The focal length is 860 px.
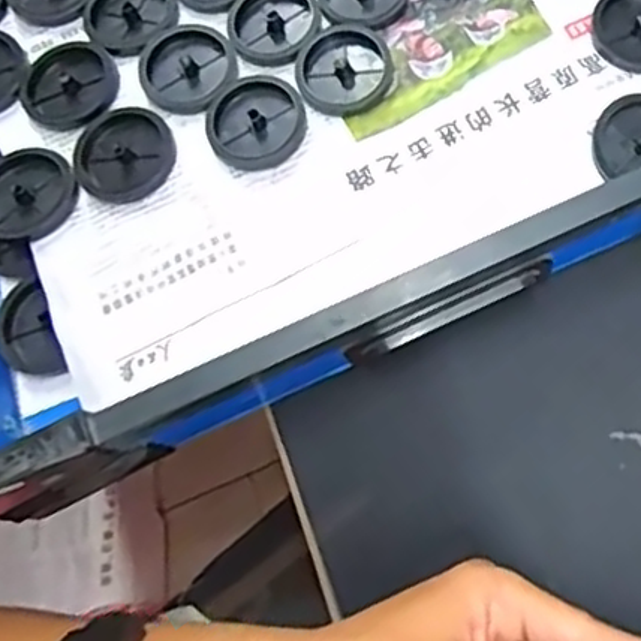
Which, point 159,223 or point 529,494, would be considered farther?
point 159,223

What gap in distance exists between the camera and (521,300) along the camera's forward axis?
1.425ft

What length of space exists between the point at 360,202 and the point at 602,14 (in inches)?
6.83

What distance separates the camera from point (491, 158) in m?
0.441

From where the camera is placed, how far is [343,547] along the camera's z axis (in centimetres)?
42.6

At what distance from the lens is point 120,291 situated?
1.494 ft

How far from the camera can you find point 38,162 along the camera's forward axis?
487mm

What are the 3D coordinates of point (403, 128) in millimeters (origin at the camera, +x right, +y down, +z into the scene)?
(45, -104, 453)

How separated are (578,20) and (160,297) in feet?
0.895

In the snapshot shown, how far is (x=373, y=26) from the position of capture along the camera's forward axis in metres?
0.473

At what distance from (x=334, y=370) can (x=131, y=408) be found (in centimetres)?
10.4

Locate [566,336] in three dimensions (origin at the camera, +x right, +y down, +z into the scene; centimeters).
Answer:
(12.4, 0.7, 42.9)

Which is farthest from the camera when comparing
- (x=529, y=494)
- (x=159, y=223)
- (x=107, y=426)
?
(x=159, y=223)

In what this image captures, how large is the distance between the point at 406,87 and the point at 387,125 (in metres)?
0.025

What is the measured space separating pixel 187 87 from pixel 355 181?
11.7cm

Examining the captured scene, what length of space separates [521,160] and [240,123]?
156mm

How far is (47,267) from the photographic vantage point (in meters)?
0.470

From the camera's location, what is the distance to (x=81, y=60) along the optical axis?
50.1 centimetres

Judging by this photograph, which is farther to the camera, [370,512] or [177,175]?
[177,175]

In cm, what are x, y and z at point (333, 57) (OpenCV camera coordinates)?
(0.7, -14.9, 47.1)

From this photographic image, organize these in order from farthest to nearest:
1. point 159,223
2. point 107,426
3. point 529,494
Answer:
point 159,223
point 529,494
point 107,426

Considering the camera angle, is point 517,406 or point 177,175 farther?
point 177,175

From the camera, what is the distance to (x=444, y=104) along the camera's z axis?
452mm
